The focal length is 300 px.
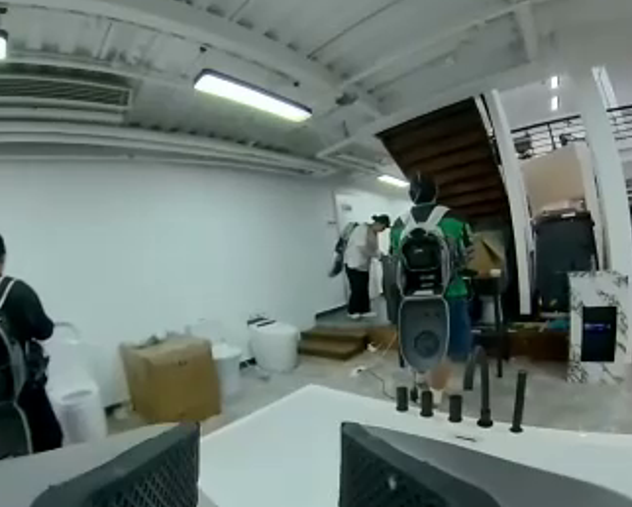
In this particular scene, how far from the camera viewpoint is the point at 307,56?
7.772 ft

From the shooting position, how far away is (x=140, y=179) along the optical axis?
2.744m

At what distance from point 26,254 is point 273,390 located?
2640mm

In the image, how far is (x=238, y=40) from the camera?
5.878 feet

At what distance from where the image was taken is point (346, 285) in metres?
5.313

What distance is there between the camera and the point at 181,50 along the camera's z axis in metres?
1.896

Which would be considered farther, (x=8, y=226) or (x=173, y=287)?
(x=173, y=287)

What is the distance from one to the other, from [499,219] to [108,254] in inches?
191.02

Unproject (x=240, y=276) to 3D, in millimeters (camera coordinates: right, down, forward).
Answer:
(-927, 274, 3566)

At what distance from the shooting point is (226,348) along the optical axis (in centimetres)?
276.8

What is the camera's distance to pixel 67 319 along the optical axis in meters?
2.010

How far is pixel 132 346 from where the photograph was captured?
220.0 cm

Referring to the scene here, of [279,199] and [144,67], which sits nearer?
[144,67]

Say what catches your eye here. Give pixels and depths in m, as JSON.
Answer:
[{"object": "fittings", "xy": [456, 403], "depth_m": 0.902}]

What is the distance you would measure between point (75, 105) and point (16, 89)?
1.526 ft

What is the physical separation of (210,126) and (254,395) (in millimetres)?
3005

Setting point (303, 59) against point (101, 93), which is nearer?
point (101, 93)

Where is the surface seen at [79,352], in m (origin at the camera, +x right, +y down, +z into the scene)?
(-1.858, 0.770, 1.803)
